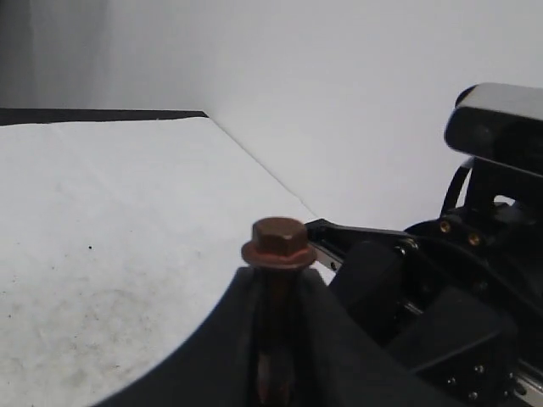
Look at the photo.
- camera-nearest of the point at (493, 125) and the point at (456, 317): point at (456, 317)
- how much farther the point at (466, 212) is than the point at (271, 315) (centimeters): 7.3
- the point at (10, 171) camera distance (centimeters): 50.3
